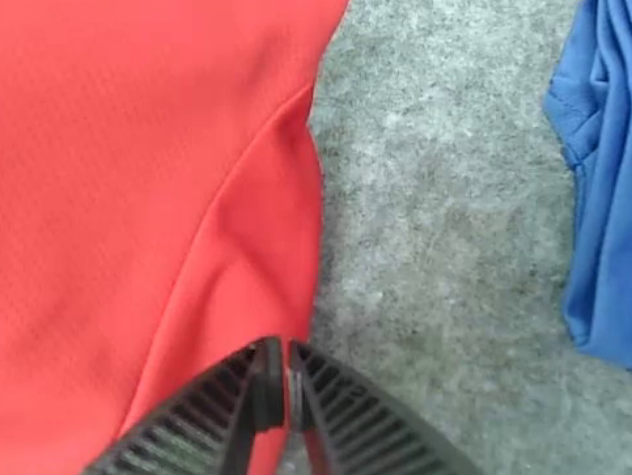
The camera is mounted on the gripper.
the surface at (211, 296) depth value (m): 0.15
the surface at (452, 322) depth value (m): 0.18
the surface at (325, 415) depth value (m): 0.10
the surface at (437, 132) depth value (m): 0.20
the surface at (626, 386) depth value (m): 0.17
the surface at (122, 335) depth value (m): 0.15
